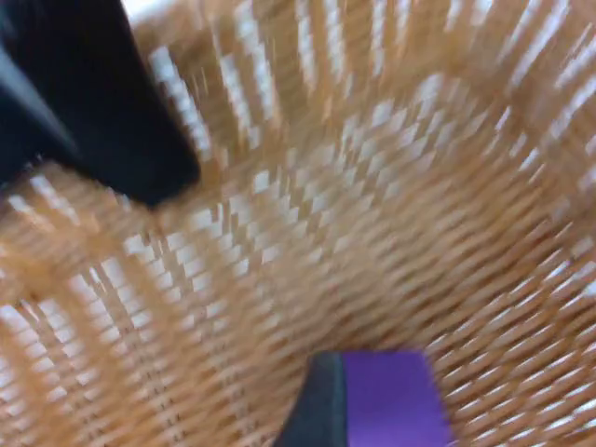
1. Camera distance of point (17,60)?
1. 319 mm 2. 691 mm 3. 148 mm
3.
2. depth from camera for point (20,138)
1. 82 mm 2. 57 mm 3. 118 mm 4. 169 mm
4.
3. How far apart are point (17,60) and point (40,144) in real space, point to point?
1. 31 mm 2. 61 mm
1.
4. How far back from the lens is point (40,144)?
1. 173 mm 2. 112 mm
1.
